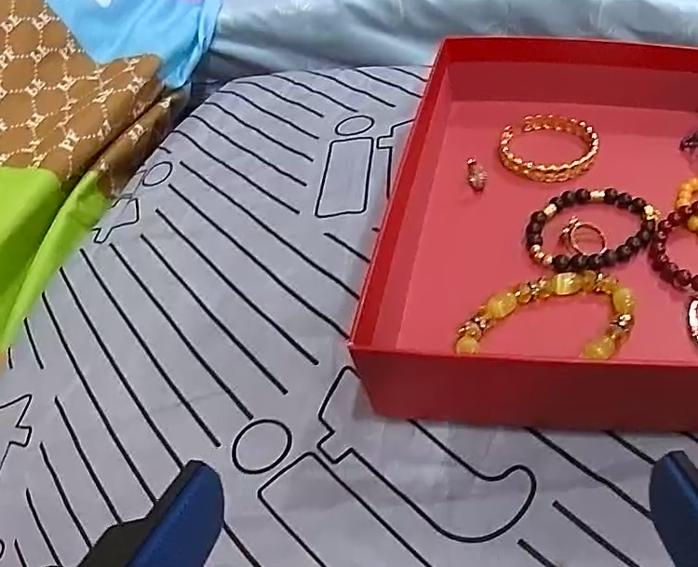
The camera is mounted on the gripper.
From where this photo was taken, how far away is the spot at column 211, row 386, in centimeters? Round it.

The depth is 26 centimeters.

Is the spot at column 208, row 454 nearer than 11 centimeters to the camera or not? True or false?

false

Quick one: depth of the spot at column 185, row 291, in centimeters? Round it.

The camera is 30 centimeters from the spot at column 185, row 291.

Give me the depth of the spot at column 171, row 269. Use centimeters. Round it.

I'd estimate 31 centimeters.

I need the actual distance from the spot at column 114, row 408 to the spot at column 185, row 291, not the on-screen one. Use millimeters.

roughly 74 millimeters

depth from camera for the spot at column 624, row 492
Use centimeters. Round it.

Close to 18 centimeters.

